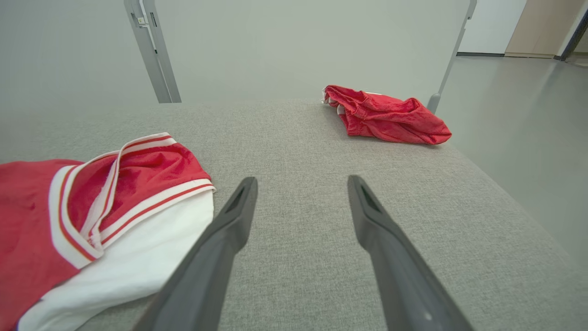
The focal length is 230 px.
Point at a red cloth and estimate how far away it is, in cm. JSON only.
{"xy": [388, 118], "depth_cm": 30.3}
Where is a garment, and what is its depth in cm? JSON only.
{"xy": [74, 202], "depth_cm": 18.6}
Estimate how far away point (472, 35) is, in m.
2.799
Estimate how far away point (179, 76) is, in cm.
71.3
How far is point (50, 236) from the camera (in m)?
0.153
